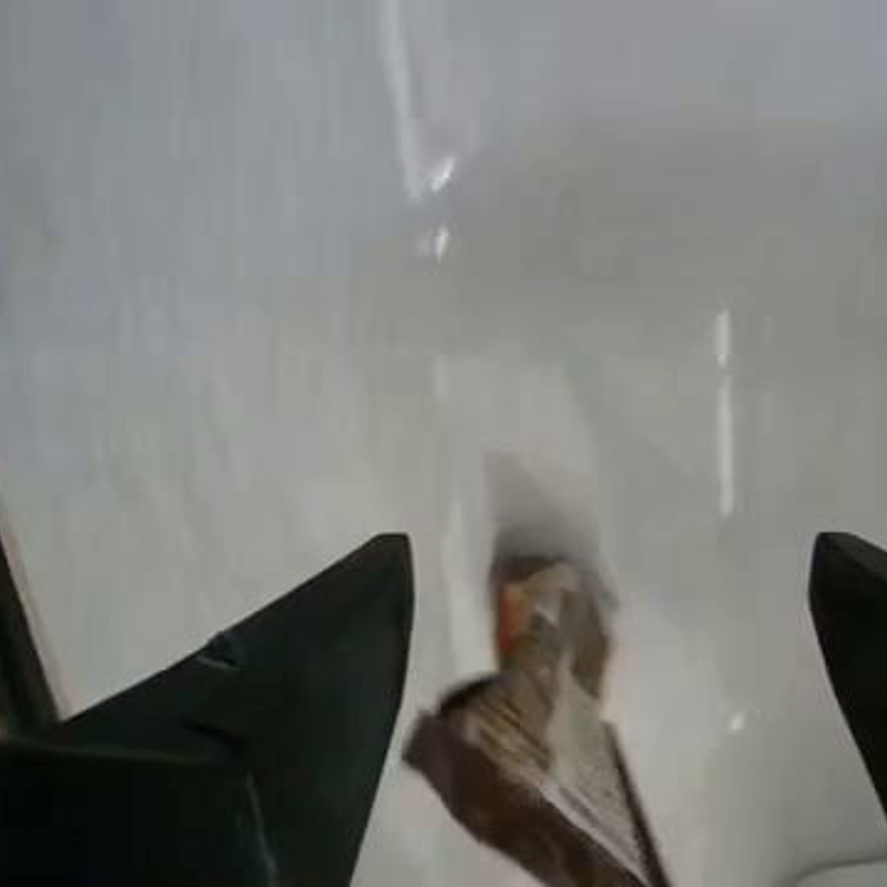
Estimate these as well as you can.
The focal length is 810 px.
Query: Advance the TCP 3 centimeters along its approach direction: would it remain short of the pouch at column 538, row 725? (Y/N)
Result: Y
